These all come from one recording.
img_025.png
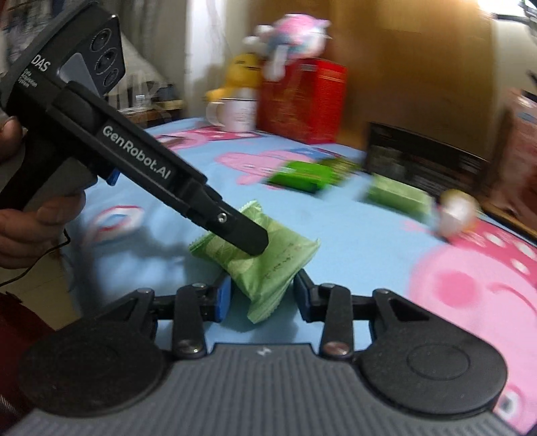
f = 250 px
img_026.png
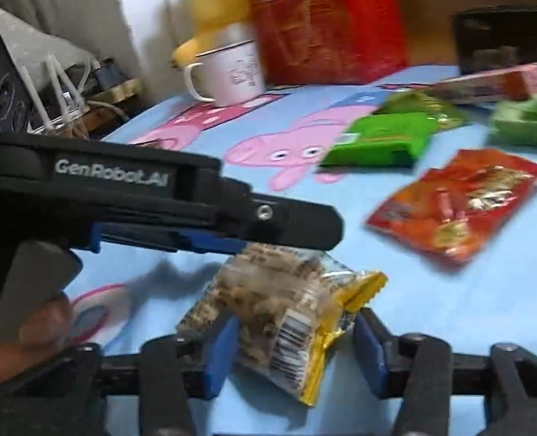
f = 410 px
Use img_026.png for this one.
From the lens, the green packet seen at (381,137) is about 274mm away.
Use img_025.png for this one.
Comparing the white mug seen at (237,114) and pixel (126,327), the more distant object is the white mug seen at (237,114).
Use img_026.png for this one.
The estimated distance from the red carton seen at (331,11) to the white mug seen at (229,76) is 172mm.
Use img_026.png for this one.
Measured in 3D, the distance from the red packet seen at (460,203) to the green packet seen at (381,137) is 92mm.
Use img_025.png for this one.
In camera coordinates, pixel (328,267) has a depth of 174mm.
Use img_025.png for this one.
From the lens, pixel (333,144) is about 567mm away.
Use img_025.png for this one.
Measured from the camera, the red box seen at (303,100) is 506mm away.
